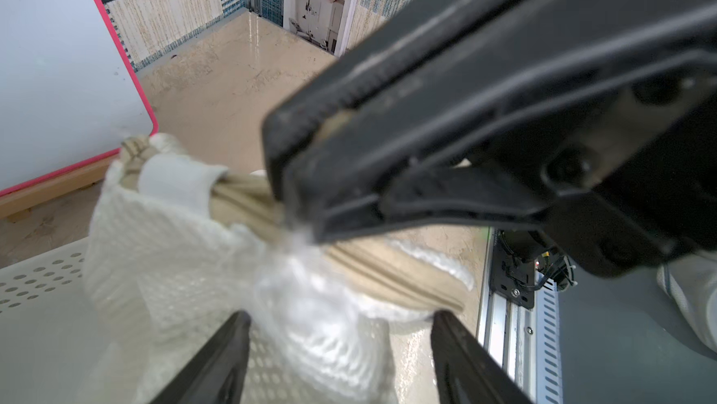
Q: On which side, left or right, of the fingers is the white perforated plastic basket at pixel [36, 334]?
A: Left
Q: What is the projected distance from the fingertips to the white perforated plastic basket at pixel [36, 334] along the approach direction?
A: ~123mm
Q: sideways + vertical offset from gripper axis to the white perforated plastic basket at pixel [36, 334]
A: Left: 327mm, down: 188mm
